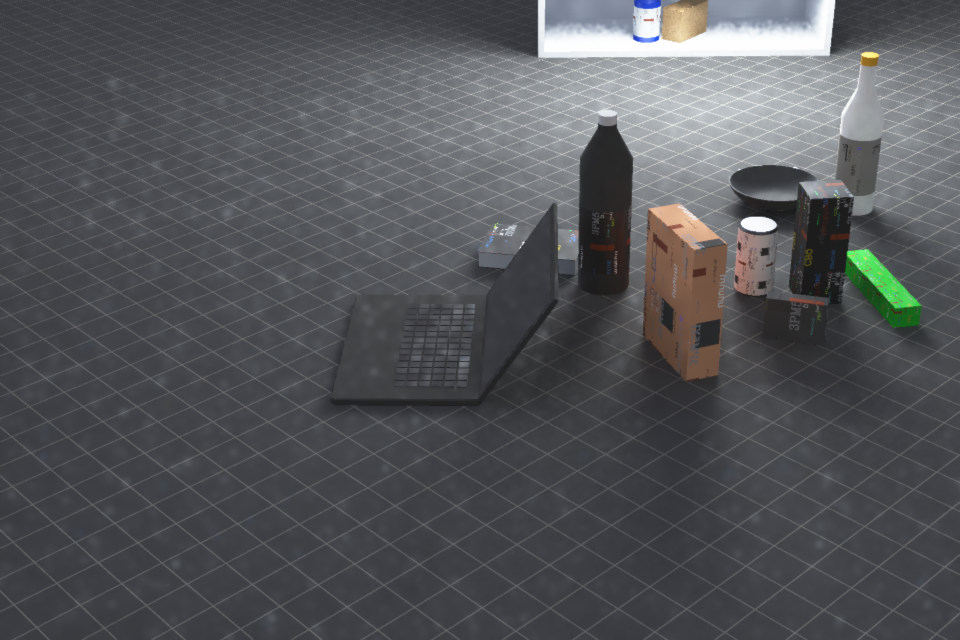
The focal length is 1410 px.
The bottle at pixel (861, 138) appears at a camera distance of 2.59 m.
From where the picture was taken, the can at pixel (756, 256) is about 2.34 m away.
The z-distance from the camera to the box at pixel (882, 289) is 2.32 m.
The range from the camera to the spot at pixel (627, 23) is 3.69 m.
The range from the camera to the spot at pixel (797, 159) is 2.90 m.
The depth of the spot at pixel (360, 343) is 2.25 m.
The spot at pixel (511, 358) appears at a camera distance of 2.06 m.
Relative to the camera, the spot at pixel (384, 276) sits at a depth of 2.48 m.
